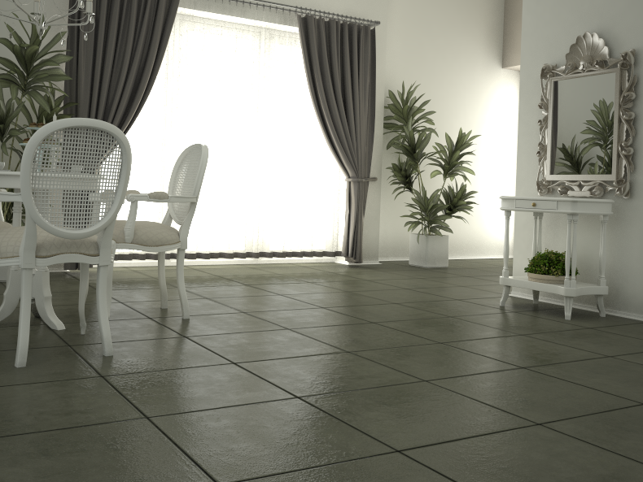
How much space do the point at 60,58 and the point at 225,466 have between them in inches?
175

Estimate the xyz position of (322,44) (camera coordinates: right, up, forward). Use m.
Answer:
(0.01, 2.03, 7.28)

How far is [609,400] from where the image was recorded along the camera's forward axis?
2.89m

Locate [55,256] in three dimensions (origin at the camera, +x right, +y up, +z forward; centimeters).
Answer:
(-115, -7, 312)

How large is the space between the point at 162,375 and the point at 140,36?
164 inches

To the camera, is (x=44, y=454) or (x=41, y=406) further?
(x=41, y=406)

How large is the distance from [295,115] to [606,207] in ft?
11.6

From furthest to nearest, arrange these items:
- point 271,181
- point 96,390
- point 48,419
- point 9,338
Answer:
point 271,181
point 9,338
point 96,390
point 48,419

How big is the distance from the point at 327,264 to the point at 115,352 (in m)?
4.60

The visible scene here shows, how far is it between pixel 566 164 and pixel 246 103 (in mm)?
3227

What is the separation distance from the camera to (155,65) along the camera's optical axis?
6407mm

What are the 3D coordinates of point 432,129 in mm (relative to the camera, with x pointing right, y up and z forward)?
(1259, 1265, 8095)

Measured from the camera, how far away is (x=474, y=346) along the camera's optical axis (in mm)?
3819

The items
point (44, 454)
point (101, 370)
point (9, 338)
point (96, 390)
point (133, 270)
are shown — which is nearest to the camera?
point (44, 454)

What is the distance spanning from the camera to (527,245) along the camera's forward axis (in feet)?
18.9

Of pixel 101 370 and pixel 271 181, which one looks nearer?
pixel 101 370

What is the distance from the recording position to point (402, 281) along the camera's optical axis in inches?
258

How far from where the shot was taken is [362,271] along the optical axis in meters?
7.25

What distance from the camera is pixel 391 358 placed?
11.4ft

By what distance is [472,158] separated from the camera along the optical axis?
918 cm

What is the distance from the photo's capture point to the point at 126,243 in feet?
13.2

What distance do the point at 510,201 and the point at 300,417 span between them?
124 inches

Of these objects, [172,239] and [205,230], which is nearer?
[172,239]
